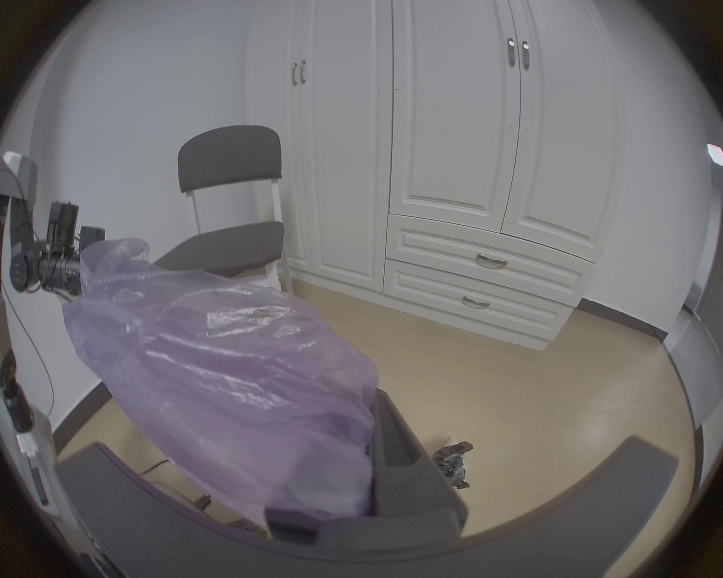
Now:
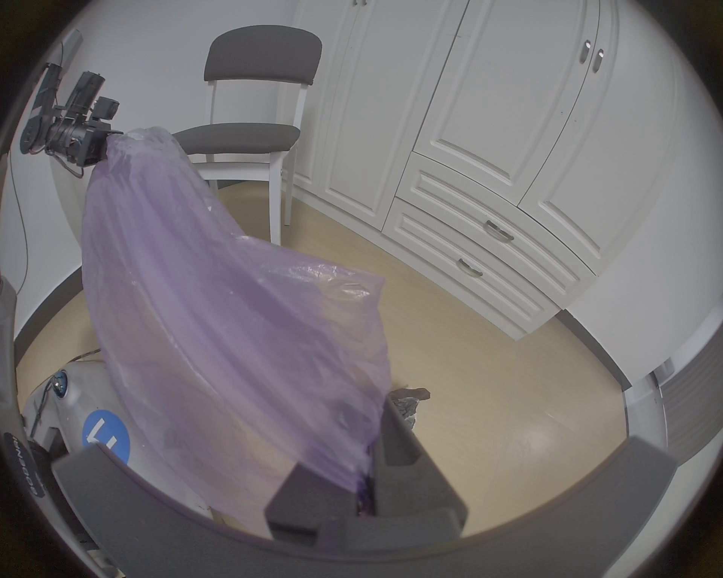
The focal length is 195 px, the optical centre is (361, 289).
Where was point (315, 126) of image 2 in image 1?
[294, 210]
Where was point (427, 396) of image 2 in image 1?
[470, 447]
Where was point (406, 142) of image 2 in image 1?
[381, 207]
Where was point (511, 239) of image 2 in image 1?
[505, 264]
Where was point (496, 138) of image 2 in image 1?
[460, 177]
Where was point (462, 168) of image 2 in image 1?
[439, 216]
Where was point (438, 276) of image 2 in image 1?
[448, 317]
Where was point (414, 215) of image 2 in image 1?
[409, 270]
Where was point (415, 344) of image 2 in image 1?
[446, 394]
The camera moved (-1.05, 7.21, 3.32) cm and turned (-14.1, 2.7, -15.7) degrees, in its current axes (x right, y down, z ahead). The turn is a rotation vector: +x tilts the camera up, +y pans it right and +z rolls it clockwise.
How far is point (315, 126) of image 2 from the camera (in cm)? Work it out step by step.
Match in image 1: (294, 210)
Lens distortion: too large to triangulate
Depth by eye ~ 71.4 cm
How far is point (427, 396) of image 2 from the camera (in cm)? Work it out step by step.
Match in image 1: (470, 447)
Lens distortion: too large to triangulate
Depth by eye ~ 35.0 cm
